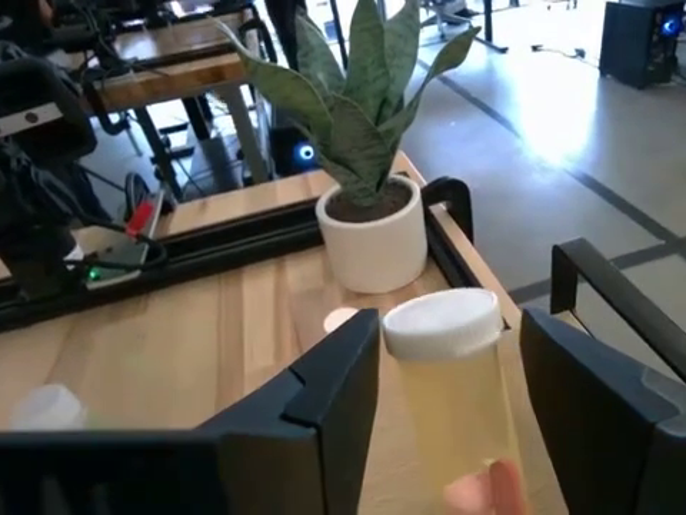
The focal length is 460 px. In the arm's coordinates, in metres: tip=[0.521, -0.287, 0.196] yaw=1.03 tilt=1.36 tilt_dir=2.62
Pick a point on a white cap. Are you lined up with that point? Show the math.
White cap: at (442, 325)
Spot straight below the gripper: (457, 333)
Error right in the picture ≈ -0.003 m
Error up in the picture ≈ -0.004 m
Picture right, in the arm's axes = (cos(yaw), sin(yaw)) = (cos(1.03), sin(1.03)) = (0.515, 0.857)
Picture up, in the arm's axes = (-sin(yaw), cos(yaw)) = (-0.857, 0.515)
Move = error right · picture right + error up · picture up = -0.003 · (0.515, 0.857) + (-0.004) · (-0.857, 0.515) = (0.002, -0.005) m
Target = tip + move = (0.521, -0.287) + (0.002, -0.005) = (0.523, -0.292) m
Length of the move = √(0.002² + (-0.005)²) = 0.005 m
Lined up (within 0.02 m)? 0.005 < 0.02, so yes
